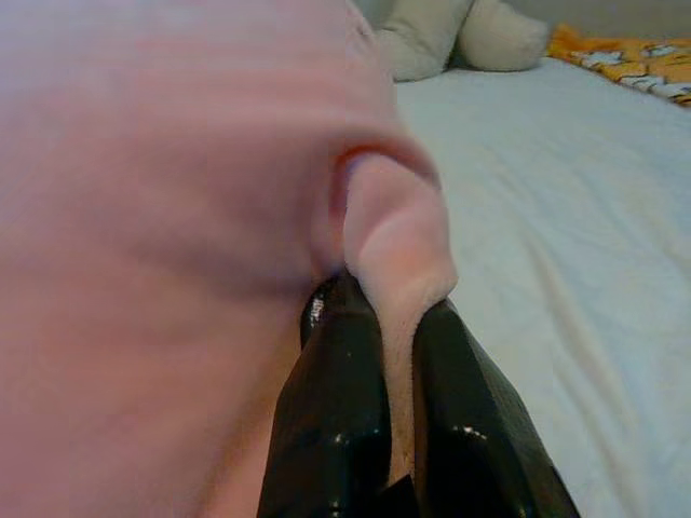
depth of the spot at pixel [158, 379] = 0.083 metres
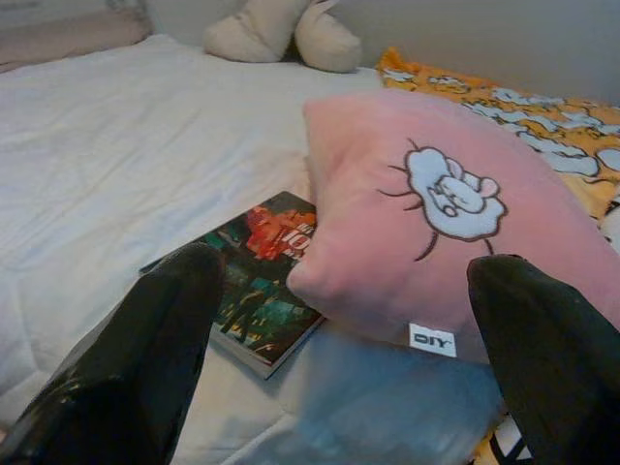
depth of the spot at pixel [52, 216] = 0.397 metres
